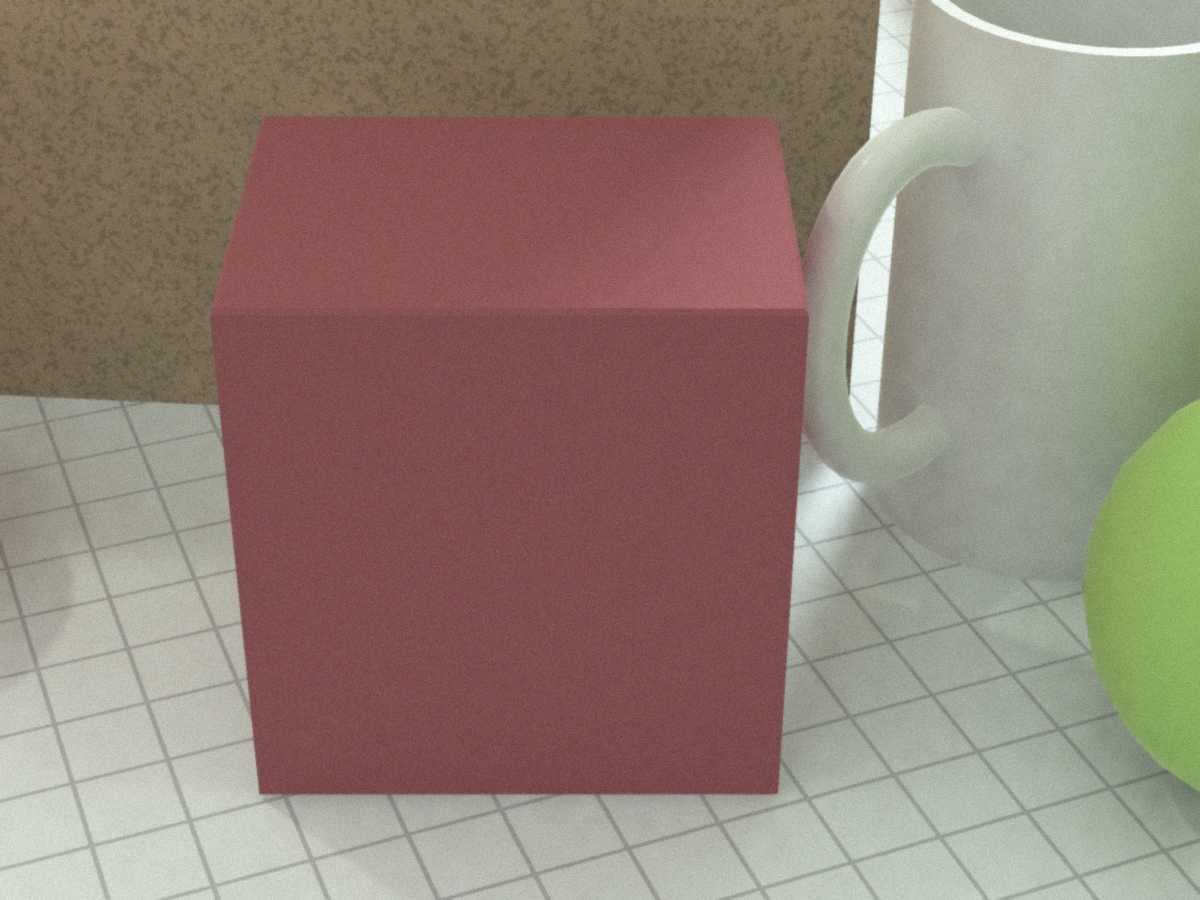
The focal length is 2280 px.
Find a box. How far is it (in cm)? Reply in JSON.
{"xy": [513, 452], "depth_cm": 35.0}
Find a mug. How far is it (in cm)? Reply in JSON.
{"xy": [1018, 274], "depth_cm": 40.8}
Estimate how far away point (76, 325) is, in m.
0.48
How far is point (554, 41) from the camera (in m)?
0.44
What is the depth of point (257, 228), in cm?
35.7
